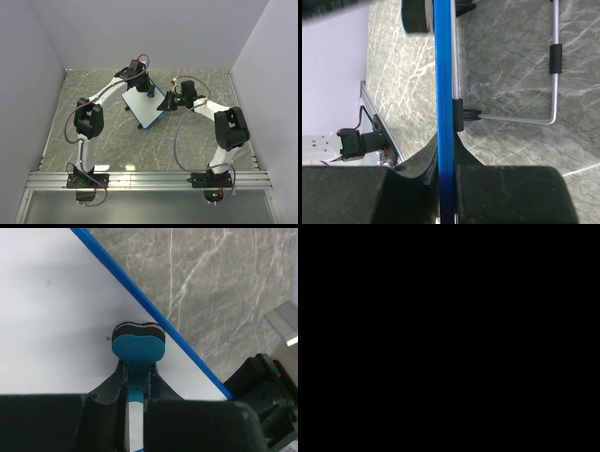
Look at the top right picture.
Q: Tell which is farther away: point column 321, row 25 or point column 576, row 60. Reply in plain English.
A: My answer is point column 321, row 25.
Q: What is the true 3D distance from point column 520, row 24 to point column 334, row 36 (cm)? Reply in plain English.
A: My estimate is 63.7 cm.
Q: What distance is point column 334, row 36 from the camera at (cm)? Reply in plain English.
A: Roughly 59.9 cm from the viewpoint.
Q: So how far away from us is point column 325, row 67 in this picture (cm)? Reply in plain English.
A: The camera is 63.9 cm from point column 325, row 67.
Q: Tell me the depth offset from point column 520, row 24 to point column 323, row 20. Use cm. Reply in plain English.
A: Point column 323, row 20 sits 36.2 cm further back.
Q: Is the gap between the camera and point column 304, row 77 smaller than 30 cm? Reply YES or NO.
A: NO
